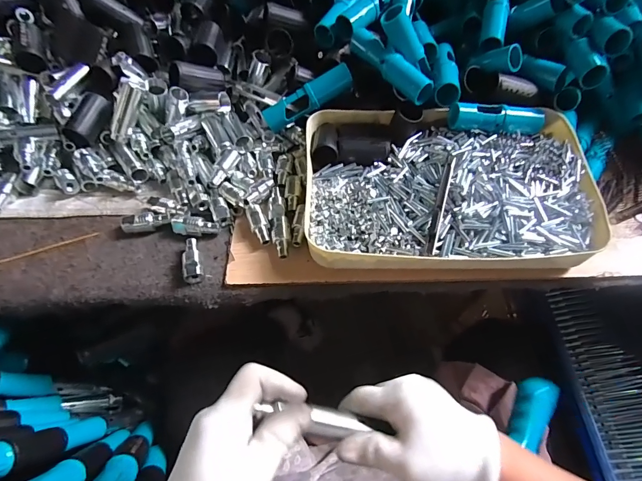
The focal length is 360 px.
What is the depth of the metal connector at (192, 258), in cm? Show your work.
Edges: (186, 239), (195, 284)
Physical span ≈ 5.1 cm
Apparent span = √((195 - 186)² + (284 - 239)²) = 46 px
Depth = focal length · physical span / apparent span = 360 · 5.1 / 46 = 39.9 cm
